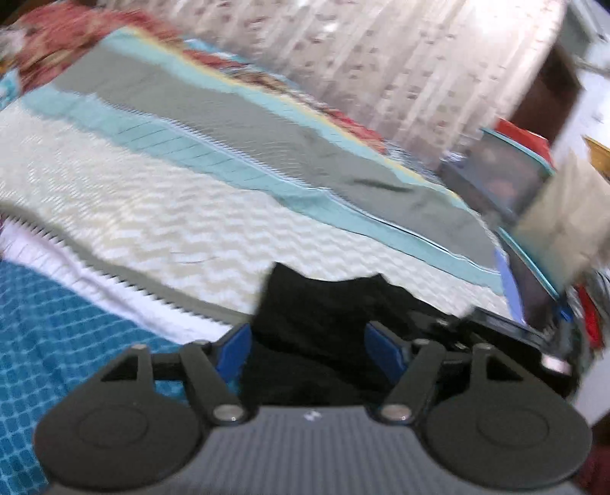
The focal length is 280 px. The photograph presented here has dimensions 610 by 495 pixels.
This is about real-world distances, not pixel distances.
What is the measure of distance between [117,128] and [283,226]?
365mm

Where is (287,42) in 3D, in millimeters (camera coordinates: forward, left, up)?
(957, 109, 953)

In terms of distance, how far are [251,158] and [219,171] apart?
0.246 ft

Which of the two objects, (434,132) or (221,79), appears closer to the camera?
(221,79)

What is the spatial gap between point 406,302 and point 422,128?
49.93 inches

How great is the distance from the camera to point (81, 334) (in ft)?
0.51

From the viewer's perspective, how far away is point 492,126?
48.43 inches

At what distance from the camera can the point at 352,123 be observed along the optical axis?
909 millimetres

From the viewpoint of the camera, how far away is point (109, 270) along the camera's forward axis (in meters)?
0.21

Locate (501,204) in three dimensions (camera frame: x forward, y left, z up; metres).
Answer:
(0.971, -0.778, 0.242)

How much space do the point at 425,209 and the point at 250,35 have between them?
1021 millimetres

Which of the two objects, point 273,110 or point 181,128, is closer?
point 181,128

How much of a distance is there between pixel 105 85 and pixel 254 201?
1.486 feet

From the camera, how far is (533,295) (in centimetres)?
74.1

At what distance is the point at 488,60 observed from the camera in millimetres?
995

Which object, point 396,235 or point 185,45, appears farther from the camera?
point 185,45

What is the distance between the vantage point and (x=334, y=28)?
3.054ft

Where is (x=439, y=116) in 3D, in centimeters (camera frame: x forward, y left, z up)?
(123.0, -65.6, 76.2)

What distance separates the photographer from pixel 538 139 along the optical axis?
918 millimetres

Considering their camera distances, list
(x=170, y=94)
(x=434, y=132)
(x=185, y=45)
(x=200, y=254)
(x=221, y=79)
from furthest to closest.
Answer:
(x=434, y=132)
(x=185, y=45)
(x=221, y=79)
(x=170, y=94)
(x=200, y=254)

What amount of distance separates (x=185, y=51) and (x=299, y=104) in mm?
544

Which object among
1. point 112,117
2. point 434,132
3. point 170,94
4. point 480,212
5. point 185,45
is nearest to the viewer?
point 112,117

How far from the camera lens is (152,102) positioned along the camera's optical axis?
1.473 ft
